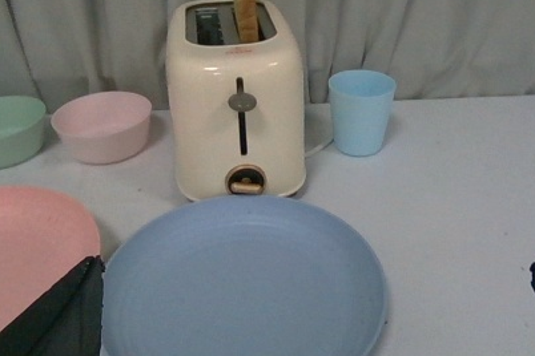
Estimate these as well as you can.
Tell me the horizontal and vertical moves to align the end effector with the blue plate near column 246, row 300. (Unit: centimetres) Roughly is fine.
The move is 2 centimetres to the left and 26 centimetres down.
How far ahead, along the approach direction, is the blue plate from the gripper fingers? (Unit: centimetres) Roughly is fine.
About 23 centimetres.
